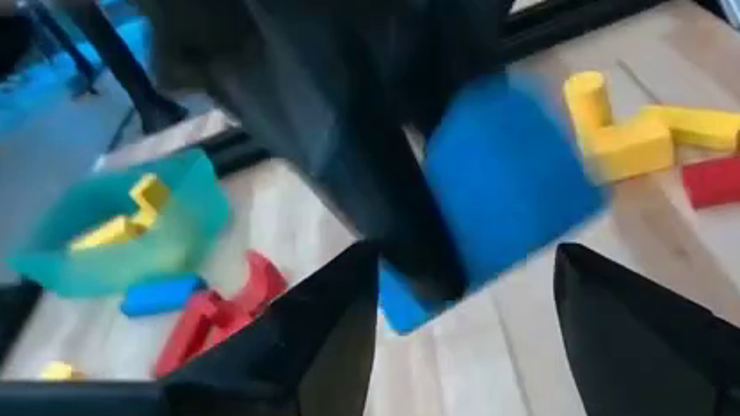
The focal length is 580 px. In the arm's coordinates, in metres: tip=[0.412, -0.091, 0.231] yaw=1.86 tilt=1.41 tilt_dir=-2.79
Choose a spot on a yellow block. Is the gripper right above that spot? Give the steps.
Yellow block: at (632, 146)
Going straight down, the gripper lands at: (471, 271)
Offset right in the image ≈ 0.087 m
Offset up in the image ≈ 0.272 m
Image right, in the arm's axes = (cos(yaw), sin(yaw)) = (cos(1.86), sin(1.86)) = (-0.285, 0.958)
Image up, in the arm's axes = (-sin(yaw), cos(yaw)) = (-0.958, -0.285)
Move = offset right × image right + offset up × image up = 0.087 × (-0.285, 0.958) + 0.272 × (-0.958, -0.285) = (-0.285, 0.006) m
New position = tip + move = (0.412, -0.091) + (-0.285, 0.006) = (0.127, -0.085) m
Distance to move = √((-0.285)² + 0.006²) = 0.285 m
Lined up (within 0.02 m)? 0.285 ≥ 0.02, so no
